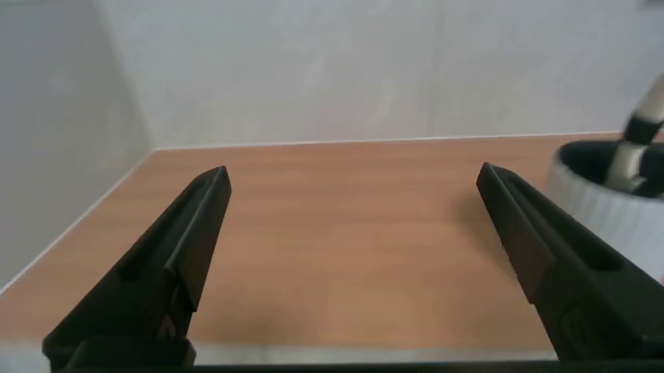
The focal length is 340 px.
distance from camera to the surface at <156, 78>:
34.2 inches
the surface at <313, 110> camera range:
35.6 inches
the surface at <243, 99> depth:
35.2 inches
